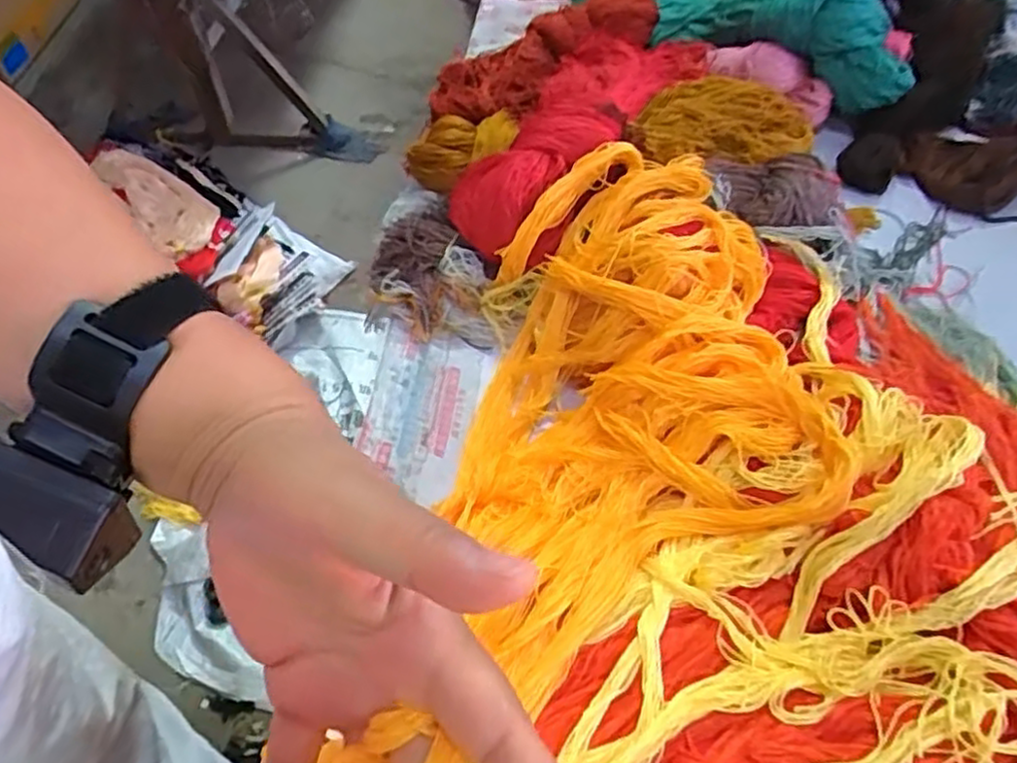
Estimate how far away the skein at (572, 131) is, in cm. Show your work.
Edges: (468, 243), (695, 43)
Physical size: about 25.6 cm
Apparent size = sqrt((695 - 468)^2 + (243 - 43)^2) = 303 px
Focal length: about 730 px
Distance = focal length * physical size / apparent size = 730 * 25.6 / 303 = 61.7 cm
